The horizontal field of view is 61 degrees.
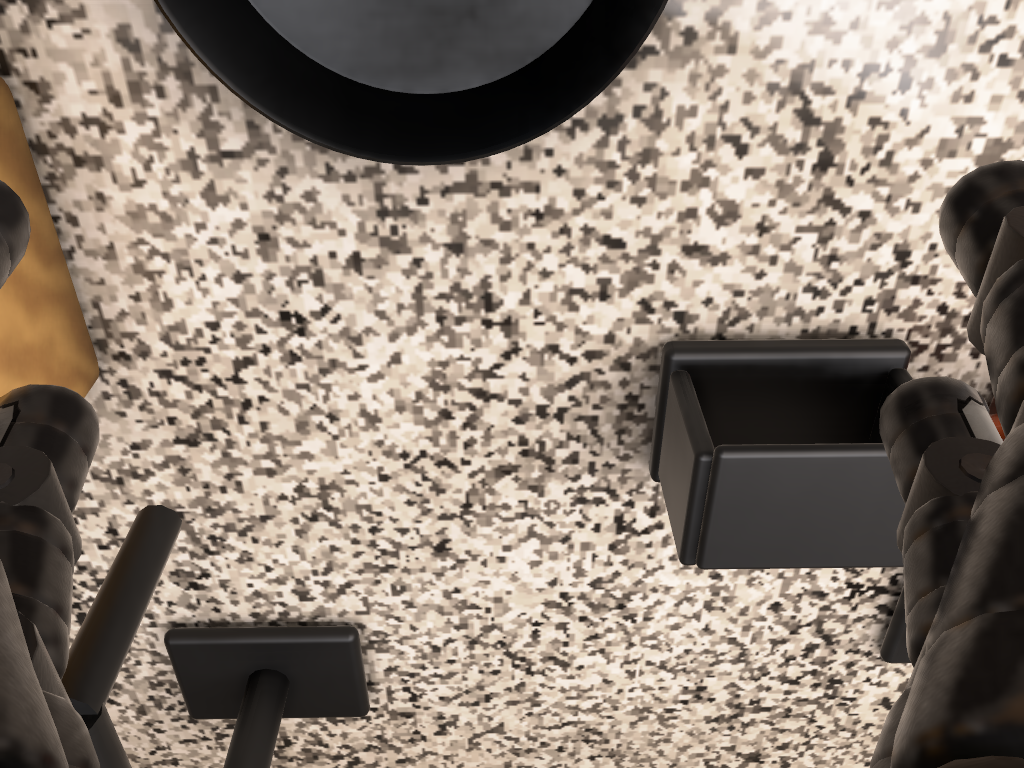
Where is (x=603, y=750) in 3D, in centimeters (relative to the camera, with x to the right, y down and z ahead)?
(5.5, 22.0, 51.6)

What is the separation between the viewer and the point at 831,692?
0.488 meters

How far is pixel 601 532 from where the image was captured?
0.415 meters

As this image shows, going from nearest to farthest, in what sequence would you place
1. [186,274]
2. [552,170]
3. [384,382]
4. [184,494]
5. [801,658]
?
[552,170], [186,274], [384,382], [184,494], [801,658]

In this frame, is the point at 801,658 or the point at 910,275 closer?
the point at 910,275

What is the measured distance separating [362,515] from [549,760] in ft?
0.727

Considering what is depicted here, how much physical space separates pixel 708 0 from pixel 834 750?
1.444ft

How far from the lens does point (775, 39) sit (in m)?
0.289

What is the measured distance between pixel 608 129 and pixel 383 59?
8.1 centimetres

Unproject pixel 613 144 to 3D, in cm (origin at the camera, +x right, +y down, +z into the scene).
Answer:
(3.6, -8.6, 30.9)

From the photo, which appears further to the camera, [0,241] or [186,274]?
[186,274]

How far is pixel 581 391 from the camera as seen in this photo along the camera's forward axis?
369 millimetres

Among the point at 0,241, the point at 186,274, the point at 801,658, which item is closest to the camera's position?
the point at 0,241

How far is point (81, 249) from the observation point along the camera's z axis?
0.328 meters

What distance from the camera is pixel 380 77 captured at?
0.949 ft

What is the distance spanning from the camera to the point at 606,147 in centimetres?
30.9

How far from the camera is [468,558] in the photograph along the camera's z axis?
0.424m

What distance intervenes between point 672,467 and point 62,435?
249mm

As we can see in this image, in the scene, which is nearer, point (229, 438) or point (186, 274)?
point (186, 274)

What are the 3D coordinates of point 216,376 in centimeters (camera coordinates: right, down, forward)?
(-12.4, -0.3, 36.2)

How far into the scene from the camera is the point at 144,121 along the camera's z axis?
0.301 m

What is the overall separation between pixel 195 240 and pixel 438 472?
14.4 cm

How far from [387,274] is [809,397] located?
17.9cm
